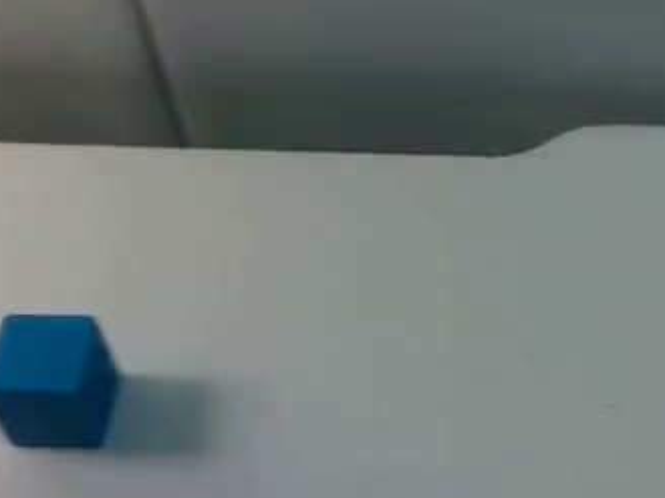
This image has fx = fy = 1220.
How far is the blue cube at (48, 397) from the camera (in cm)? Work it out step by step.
Actual size ≈ 6.7 cm
Endpoints: (47, 447), (51, 316)
Apparent size = √((51 − 47)² + (447 − 316)²) = 131 px
Distance = focal length × actual size ÷ apparent size = 1220 × 6.7 ÷ 131 = 62.4 cm
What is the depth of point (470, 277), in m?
0.651
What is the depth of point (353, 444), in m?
0.599
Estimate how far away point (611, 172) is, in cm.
68.1
